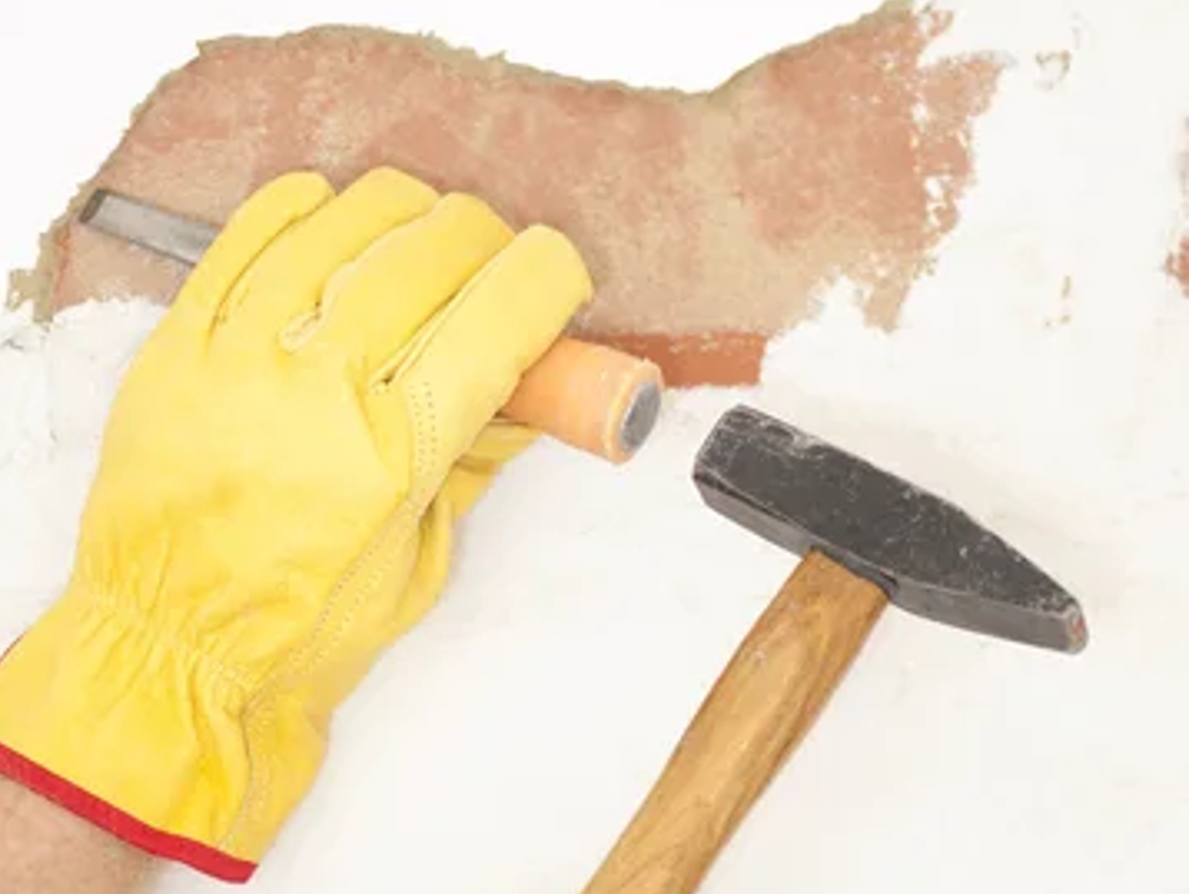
**From the camera, how far is the yellow leather work glove at (274, 510) (mm)? Format: JSON**
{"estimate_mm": 619}

**Please verify whether the lens is less than 930 mm from the hammer. Format: JSON**
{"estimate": true}

**What's the camera depth reading for the hammer steel head (mm)? Format: JSON**
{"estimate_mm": 600}

**how far is the yellow leather work glove at (274, 510) from the hammer steel head at (881, 533) in real life
Give it in mm. Format: JSON**
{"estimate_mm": 169}

**Distance of the spot at pixel (171, 403) from the lens (mm)? Format: JSON**
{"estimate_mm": 631}

**Guess how far the spot at pixel (237, 407) is from the lens. Give it in mm. Format: JSON**
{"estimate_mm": 621}

**Depth to the spot at pixel (423, 447), please. Give it in mm. Format: JSON**
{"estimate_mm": 611}

